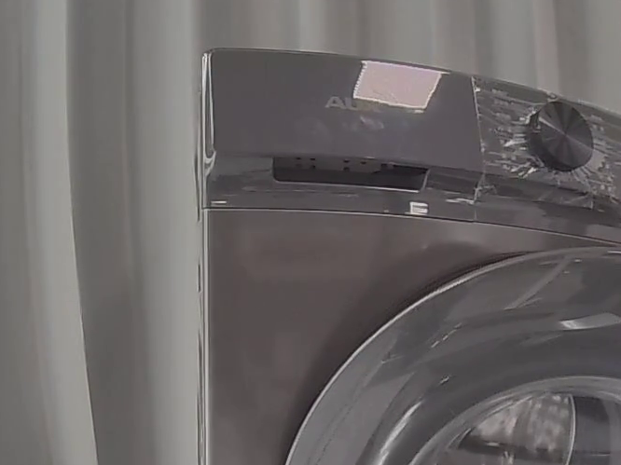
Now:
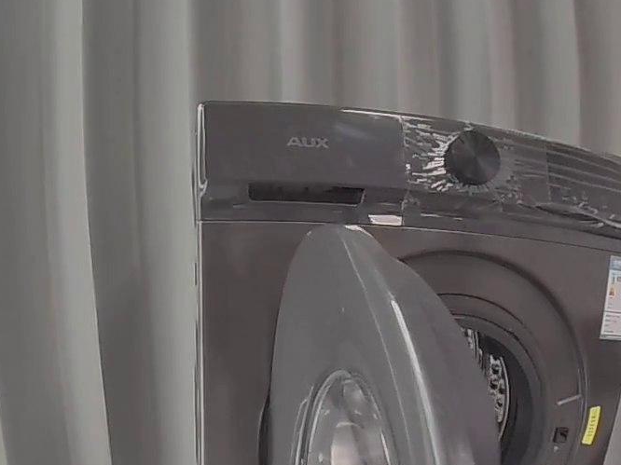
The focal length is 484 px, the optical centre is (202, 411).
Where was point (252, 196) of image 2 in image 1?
[275, 174]
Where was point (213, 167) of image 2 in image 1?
[223, 137]
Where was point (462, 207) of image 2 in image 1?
[547, 198]
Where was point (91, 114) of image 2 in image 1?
[77, 91]
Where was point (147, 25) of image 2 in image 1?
out of view
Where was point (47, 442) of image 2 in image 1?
out of view
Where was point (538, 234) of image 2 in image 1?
out of view
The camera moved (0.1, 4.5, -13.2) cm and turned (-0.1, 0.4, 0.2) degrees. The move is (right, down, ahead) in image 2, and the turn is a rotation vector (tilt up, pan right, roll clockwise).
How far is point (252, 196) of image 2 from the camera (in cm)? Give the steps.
In image 1: (275, 174)
Lens distortion: too large to triangulate
Depth by eye ≈ 47.0 cm
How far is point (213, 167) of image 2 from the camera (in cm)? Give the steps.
In image 1: (223, 137)
Lens distortion: too large to triangulate
Depth by eye ≈ 45.3 cm
